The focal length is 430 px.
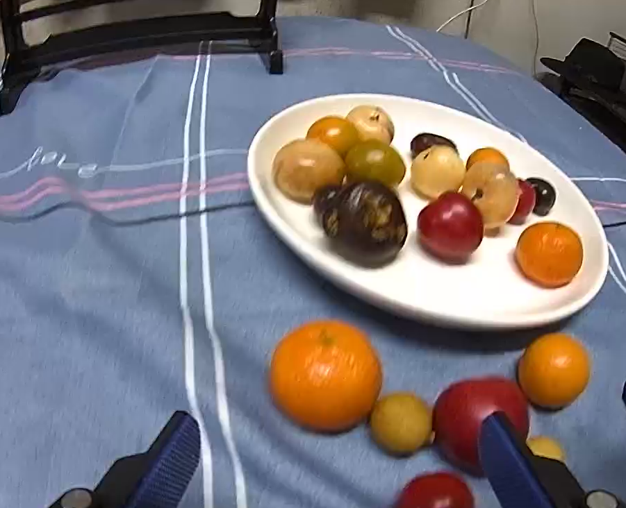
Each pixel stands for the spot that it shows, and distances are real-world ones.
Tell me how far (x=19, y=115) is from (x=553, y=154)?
22.70 inches

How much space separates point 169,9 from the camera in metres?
0.97

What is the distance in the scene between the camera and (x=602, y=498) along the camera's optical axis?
6.2 cm

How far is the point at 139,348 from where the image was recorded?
0.18 m

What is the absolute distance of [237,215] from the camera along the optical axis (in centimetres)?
26.7

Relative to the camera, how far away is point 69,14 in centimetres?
89.7

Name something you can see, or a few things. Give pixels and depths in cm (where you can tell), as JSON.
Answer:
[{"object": "pale tan fruit", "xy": [490, 193], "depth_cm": 26.1}, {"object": "white plate", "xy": [427, 312], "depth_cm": 18.5}, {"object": "red apple", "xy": [476, 416]}, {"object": "dark purple fruit", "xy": [365, 222], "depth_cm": 22.4}]

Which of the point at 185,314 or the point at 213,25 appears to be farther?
the point at 213,25

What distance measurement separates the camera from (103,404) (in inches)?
6.58

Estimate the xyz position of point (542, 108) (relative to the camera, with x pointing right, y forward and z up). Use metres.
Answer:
(0.295, 0.482, 0.200)

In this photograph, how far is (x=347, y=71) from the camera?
48.5 centimetres

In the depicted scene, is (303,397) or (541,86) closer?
(303,397)

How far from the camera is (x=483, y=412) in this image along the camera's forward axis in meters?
0.15

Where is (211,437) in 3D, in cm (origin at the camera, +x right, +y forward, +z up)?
(-4.3, 16.0, -7.4)

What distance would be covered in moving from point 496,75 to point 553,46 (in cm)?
97.4

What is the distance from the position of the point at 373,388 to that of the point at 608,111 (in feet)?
4.18

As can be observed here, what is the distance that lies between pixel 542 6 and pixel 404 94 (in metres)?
1.12

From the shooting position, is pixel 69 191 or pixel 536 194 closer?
pixel 69 191
